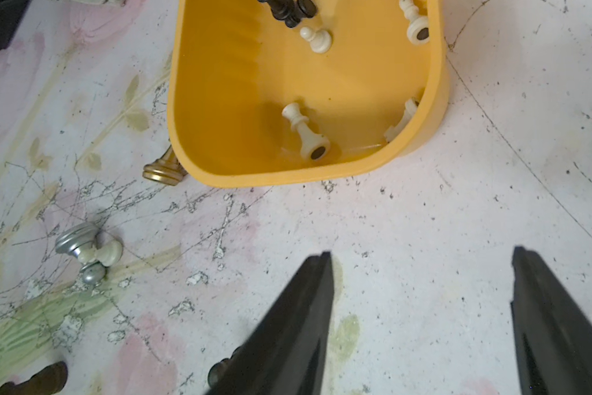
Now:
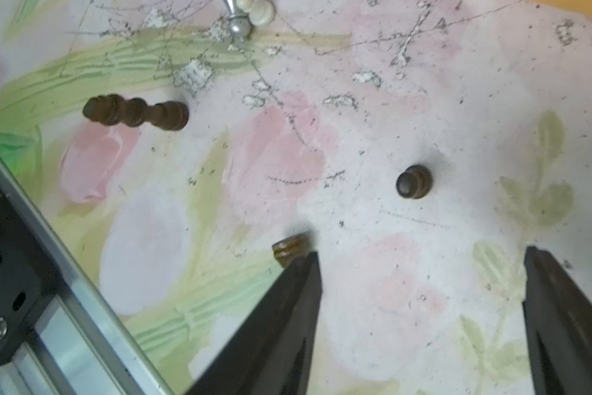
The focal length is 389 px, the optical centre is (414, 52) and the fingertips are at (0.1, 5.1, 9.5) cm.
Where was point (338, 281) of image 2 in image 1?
out of view
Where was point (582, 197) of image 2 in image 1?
[365, 322]
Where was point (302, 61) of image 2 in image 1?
[148, 283]
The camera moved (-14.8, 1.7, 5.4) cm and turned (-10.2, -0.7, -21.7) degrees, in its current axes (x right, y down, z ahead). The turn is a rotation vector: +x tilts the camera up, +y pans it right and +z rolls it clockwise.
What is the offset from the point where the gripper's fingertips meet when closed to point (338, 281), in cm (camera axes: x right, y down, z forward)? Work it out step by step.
Same point in image 1: out of view, so can't triangulate
Estimated depth ≈ 20.2 cm
Right of the camera ≈ -4.0 cm
Down from the camera ≈ 11.1 cm
From the fingertips = (right, down, depth) - fingertips = (-4.0, 11.1, 20.2) - (0.1, 5.1, 9.5) = (-4.1, 6.0, 10.7) cm
Is that point where the fingertips would close? no
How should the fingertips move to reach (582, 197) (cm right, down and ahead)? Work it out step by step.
Same point in image 1: (365, 322)
Lens distortion: small
With the camera's turn undone = (365, 322) rotated by (10.2, 0.7, 21.7) degrees = (299, 199)
Parallax in x = 299 - 582 = -283 px
Pixels from centre = 299 - 414 = -115 px
Depth = (focal length * move right - pixels from centre * move ahead) / parallax = (389 * (-14.8) - (-115) * 5.4) / (-283) = (-5757.2 - (-621)) / (-283) = -5136.2 / (-283) = 18.1 cm
Right of the camera ≈ 7.9 cm
Down from the camera ≈ 6.4 cm
From the fingertips = (right, down, depth) - fingertips = (7.9, 6.4, 18.1) - (0.1, 5.1, 9.5) = (7.8, 1.3, 8.6) cm
Is that point where the fingertips would close? no
